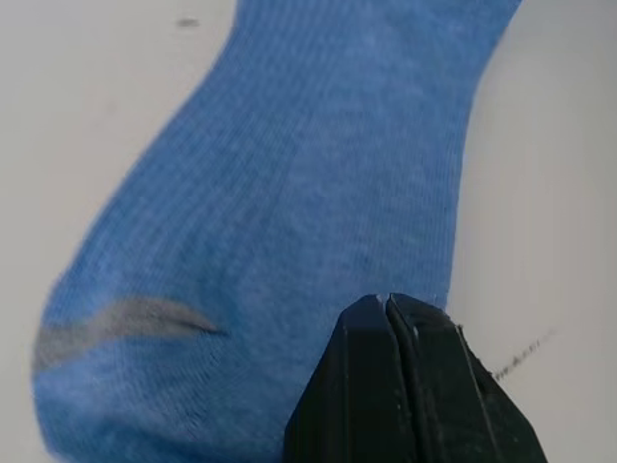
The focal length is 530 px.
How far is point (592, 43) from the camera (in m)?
0.18
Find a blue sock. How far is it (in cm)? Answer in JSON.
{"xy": [294, 193], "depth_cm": 12.1}
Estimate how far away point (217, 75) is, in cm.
15.3
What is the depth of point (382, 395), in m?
0.06
